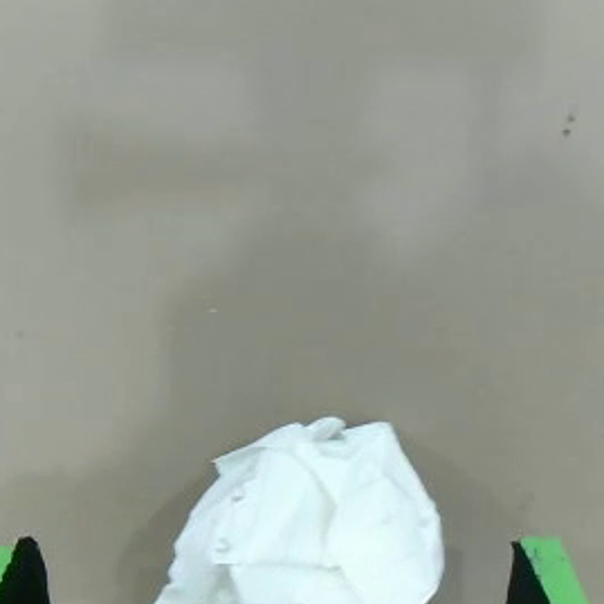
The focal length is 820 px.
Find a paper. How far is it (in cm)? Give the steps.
Location: (315, 535)
Edge pixels: (185, 528), (444, 562)
Span in pixels = √((444 − 185)² + (562 − 528)²) = 261 px
Actual span ≈ 4.3 cm
Distance = focal length × actual span / span in pixels = 820 × 4.3 / 261 = 13.5 cm
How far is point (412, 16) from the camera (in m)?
0.139
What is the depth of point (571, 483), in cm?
15.6
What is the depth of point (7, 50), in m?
0.143
